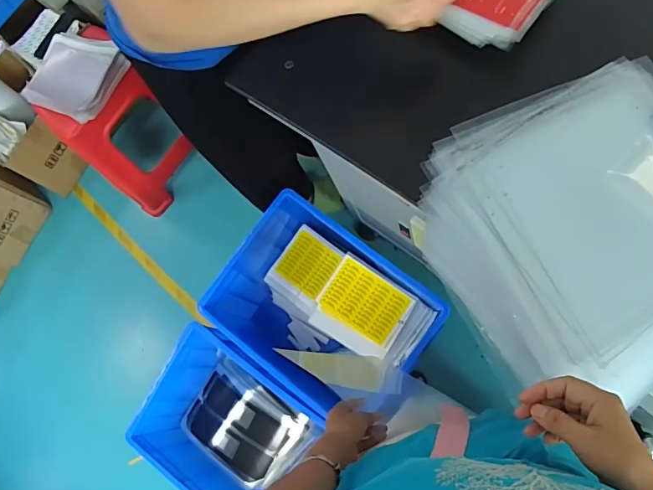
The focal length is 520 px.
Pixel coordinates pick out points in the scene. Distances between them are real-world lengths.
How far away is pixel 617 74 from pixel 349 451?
1.888ft

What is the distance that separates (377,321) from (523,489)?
0.895 m

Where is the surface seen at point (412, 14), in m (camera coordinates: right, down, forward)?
(0.087, -0.273, 0.559)

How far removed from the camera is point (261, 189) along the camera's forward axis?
122.1cm

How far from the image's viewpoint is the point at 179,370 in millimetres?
1223

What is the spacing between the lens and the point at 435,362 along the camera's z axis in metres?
1.426

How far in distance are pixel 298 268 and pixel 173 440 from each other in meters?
0.566

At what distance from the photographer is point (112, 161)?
4.478 ft

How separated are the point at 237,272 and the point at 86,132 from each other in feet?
1.807

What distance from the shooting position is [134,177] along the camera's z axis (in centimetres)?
144.6

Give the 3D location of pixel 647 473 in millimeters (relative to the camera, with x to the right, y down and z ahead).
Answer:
(249, 177, 320)

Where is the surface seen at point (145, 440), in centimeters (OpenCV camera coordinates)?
(-47.5, 46.5, 118.2)

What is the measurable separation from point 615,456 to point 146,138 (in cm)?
169.2

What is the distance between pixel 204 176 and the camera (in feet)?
5.292

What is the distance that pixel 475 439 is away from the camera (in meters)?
0.476

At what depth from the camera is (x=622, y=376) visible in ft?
1.508

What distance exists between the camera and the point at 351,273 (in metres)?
1.221
